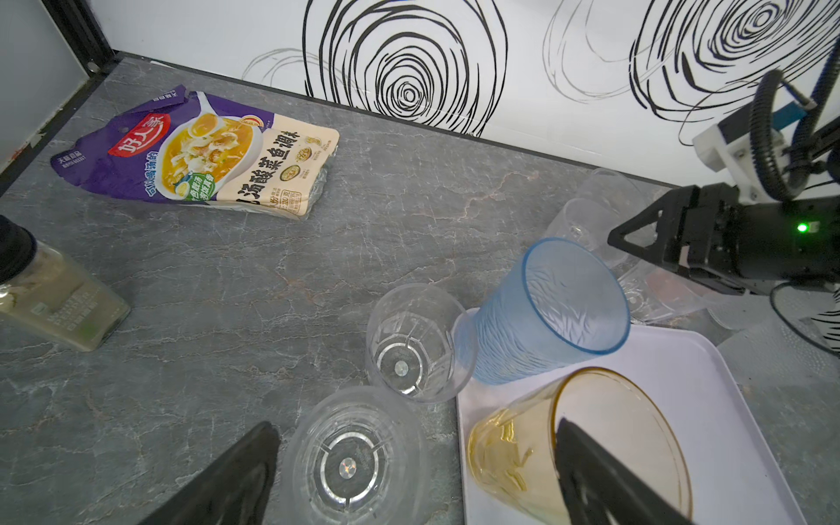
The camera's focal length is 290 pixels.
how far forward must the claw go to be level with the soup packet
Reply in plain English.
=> Along the gripper's pointing direction, the soup packet lies ahead of the fingertips by 28.1 centimeters.
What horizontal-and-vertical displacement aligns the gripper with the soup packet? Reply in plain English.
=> The alignment correction needed for the soup packet in the end effector's frame is 24.6 centimeters to the left and 4.9 centimeters up.
